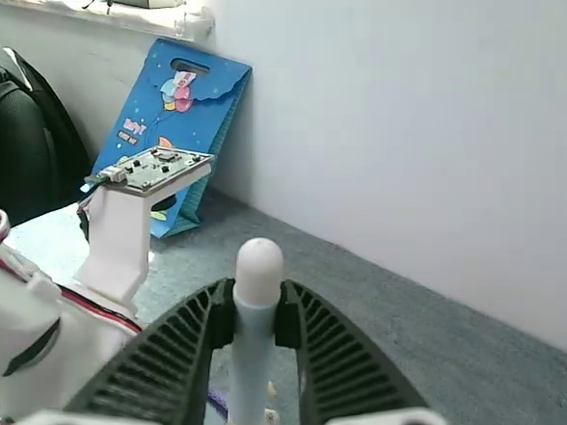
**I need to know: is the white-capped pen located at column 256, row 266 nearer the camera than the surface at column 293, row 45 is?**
yes

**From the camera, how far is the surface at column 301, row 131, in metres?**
0.596

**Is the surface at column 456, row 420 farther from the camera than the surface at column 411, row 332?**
no

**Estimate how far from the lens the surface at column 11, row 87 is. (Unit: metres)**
0.800

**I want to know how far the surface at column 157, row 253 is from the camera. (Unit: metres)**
0.585

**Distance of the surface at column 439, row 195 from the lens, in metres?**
0.502

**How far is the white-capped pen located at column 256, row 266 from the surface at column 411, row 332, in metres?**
0.391

